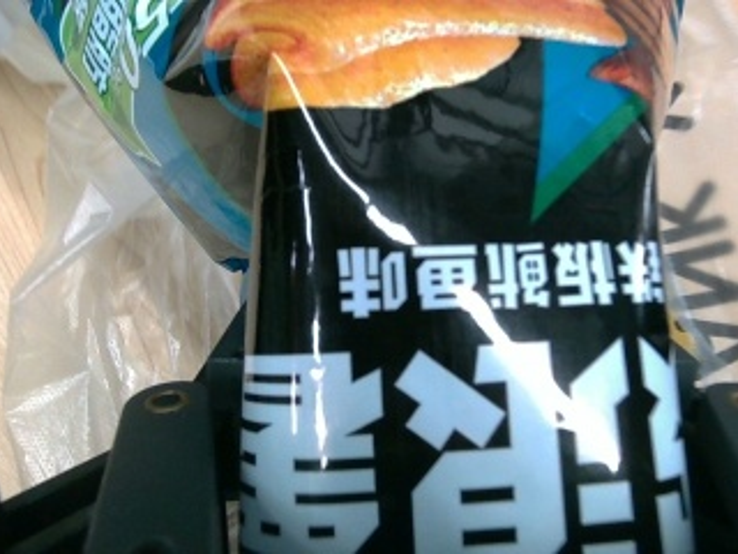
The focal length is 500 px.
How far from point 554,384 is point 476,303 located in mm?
14

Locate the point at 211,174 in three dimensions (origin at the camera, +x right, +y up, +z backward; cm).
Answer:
(-2.7, 1.7, -8.5)

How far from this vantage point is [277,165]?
6.4 cm

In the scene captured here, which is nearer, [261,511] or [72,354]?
[261,511]

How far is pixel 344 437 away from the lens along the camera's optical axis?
61 mm

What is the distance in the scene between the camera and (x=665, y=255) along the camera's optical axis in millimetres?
204

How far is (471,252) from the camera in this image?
6.2 centimetres

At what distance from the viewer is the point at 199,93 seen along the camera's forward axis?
71 mm

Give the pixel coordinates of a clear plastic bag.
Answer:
[77,335]

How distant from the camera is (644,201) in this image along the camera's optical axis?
0.210 ft

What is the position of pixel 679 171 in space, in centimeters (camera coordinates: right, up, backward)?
(12.9, 4.4, -20.4)

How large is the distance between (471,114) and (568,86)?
0.042 ft

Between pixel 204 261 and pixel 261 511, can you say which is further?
pixel 204 261

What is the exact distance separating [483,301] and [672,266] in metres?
0.179

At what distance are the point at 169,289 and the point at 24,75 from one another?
0.364 ft

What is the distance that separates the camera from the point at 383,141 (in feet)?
0.205

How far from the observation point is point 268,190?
0.065 m
